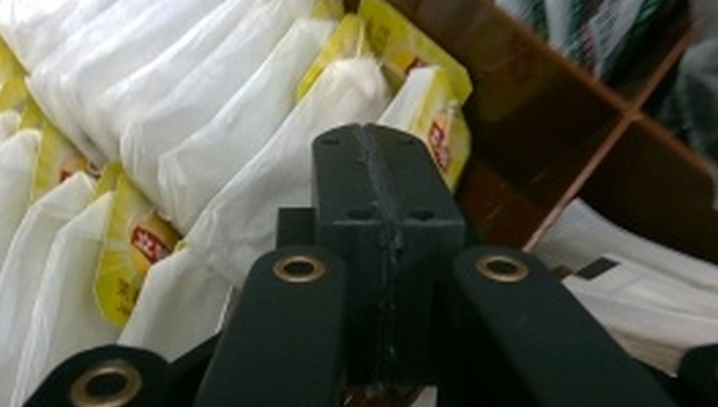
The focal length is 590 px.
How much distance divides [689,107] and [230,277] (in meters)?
0.088

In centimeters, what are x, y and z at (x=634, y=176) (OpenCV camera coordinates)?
(5.0, -0.5, 11.2)

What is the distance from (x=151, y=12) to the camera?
116 mm

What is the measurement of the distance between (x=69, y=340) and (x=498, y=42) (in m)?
0.097

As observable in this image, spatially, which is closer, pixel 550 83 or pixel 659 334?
pixel 659 334

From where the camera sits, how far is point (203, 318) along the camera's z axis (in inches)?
4.39

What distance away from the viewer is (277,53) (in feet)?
0.392

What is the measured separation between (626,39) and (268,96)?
0.078 m

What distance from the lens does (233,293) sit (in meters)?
0.116

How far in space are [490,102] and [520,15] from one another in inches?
0.79

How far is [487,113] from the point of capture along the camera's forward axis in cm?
13.0

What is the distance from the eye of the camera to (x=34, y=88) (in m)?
0.112

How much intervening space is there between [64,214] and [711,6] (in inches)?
4.75

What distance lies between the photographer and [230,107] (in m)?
0.114

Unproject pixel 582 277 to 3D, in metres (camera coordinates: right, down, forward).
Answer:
(0.036, 0.012, 0.099)

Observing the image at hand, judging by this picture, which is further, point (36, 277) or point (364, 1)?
point (364, 1)

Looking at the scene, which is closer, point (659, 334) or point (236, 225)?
point (659, 334)

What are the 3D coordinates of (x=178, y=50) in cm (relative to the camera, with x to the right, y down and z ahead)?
(-3.5, -3.0, 11.4)

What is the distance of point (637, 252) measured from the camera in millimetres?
99

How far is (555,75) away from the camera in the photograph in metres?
0.112

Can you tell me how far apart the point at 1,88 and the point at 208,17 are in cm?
4.4
